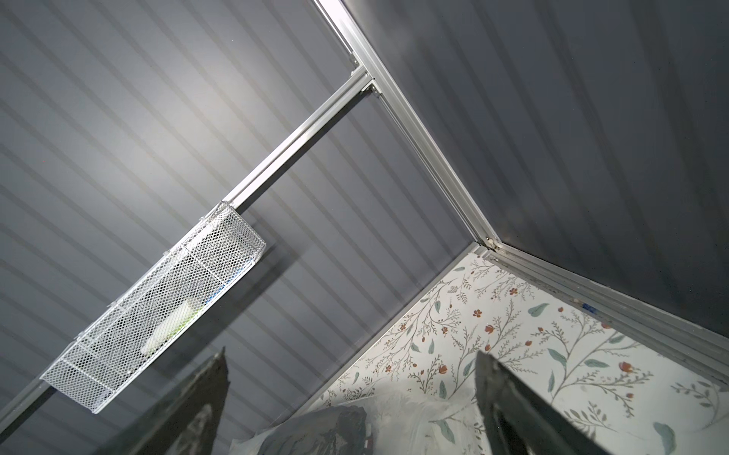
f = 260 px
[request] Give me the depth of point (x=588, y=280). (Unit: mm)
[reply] 440 millimetres
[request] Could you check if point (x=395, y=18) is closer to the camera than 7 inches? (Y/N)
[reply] N
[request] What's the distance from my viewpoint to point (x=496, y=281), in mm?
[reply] 518 millimetres
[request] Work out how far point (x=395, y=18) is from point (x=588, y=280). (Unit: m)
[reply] 0.520 metres
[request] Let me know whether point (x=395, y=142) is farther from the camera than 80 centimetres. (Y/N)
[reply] N
